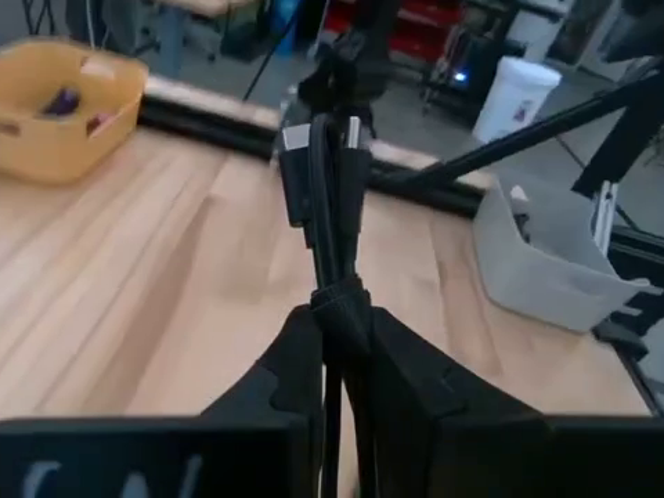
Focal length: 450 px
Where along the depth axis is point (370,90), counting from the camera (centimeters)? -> Maybe 53.8 centimeters.
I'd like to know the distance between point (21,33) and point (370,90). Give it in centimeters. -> About 314.5 centimeters, straight-line.
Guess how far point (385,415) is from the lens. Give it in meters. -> Around 0.082 meters.
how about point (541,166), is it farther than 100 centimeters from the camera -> Yes.
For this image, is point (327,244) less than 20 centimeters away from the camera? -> Yes.
